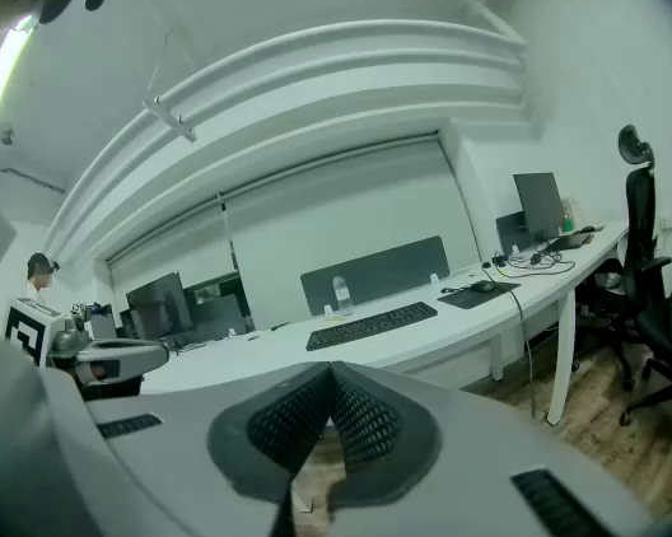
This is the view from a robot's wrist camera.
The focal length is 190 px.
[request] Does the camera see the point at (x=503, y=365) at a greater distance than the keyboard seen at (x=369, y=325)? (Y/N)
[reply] Y
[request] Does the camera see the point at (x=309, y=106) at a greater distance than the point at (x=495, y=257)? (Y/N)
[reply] Y
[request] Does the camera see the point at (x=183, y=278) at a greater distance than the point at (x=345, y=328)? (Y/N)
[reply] Y
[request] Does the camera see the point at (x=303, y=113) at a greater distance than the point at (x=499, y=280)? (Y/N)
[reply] Y
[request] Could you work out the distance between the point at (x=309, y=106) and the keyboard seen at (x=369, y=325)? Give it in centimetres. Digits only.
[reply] 130.8
